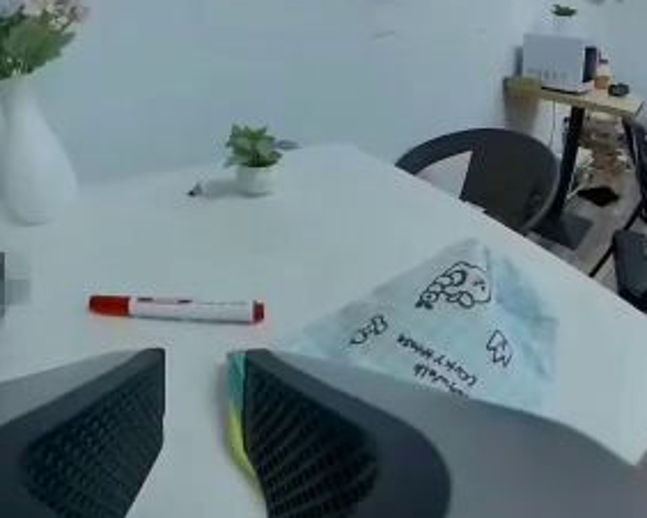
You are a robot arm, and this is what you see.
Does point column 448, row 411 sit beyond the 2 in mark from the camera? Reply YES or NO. YES
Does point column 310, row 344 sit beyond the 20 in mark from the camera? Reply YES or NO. NO
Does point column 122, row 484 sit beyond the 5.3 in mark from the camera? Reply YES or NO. NO
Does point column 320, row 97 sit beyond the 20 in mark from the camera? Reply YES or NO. YES
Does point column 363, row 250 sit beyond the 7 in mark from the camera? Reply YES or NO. YES
